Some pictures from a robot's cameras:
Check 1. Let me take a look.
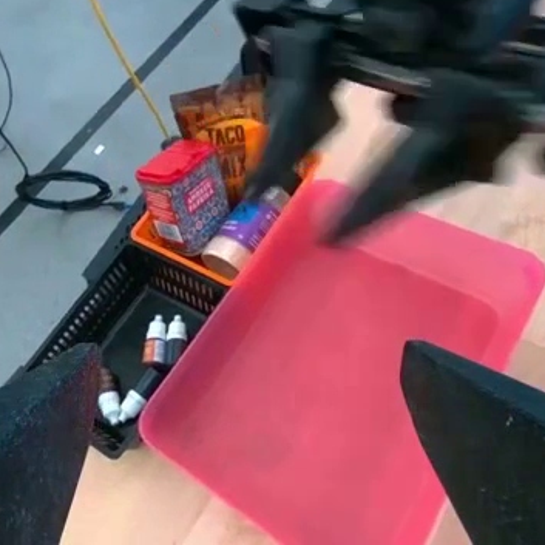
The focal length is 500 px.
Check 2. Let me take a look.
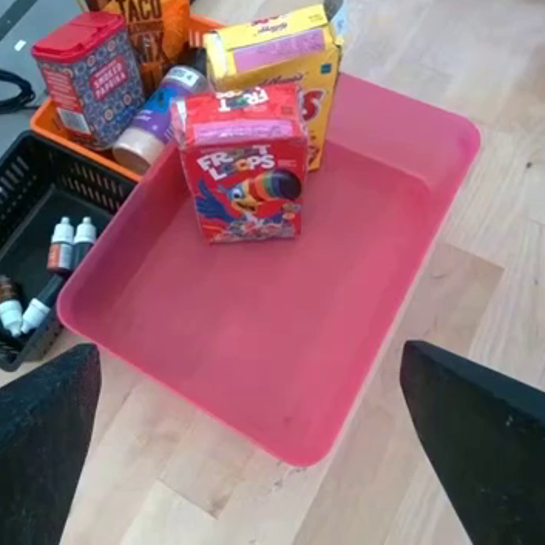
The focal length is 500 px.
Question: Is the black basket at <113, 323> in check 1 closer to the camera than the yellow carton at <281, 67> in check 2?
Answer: No.

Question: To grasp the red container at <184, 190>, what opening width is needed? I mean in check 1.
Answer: 7.4 cm.

